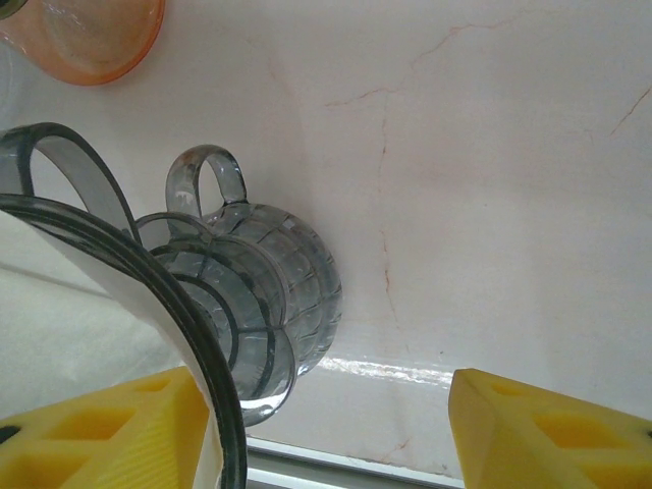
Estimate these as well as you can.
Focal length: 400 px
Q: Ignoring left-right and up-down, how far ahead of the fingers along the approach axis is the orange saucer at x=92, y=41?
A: Still 21.5 centimeters.
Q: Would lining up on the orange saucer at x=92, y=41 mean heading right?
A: no
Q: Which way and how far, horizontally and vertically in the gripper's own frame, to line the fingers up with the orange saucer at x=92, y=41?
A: Go 15.2 centimeters to the left and 7.5 centimeters up.
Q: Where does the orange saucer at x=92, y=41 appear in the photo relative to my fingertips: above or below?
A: In the photo, the orange saucer at x=92, y=41 is above the fingertips.
